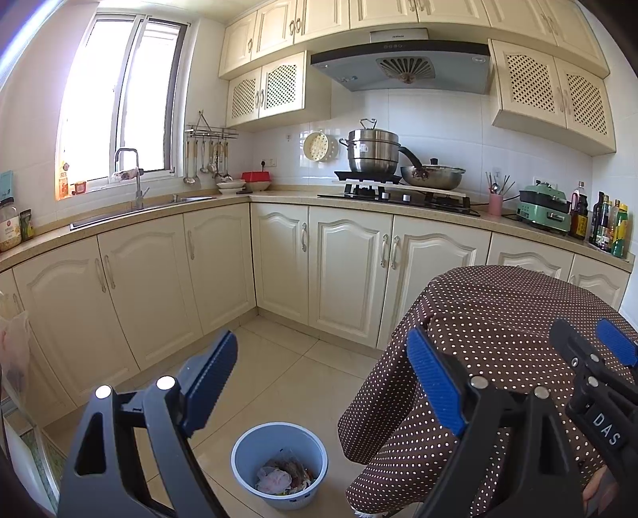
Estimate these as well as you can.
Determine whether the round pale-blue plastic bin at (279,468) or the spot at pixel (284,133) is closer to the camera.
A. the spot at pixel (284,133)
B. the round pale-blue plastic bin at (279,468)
B.
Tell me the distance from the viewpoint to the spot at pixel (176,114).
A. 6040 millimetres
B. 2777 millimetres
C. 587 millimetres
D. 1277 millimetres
D.
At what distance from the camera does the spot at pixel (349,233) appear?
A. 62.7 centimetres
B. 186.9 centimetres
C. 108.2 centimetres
C.
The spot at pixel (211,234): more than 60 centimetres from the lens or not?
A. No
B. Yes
B.
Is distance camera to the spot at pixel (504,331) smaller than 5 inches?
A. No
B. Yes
A.
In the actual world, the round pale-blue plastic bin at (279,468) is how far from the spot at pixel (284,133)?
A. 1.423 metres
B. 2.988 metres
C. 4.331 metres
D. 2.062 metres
D.
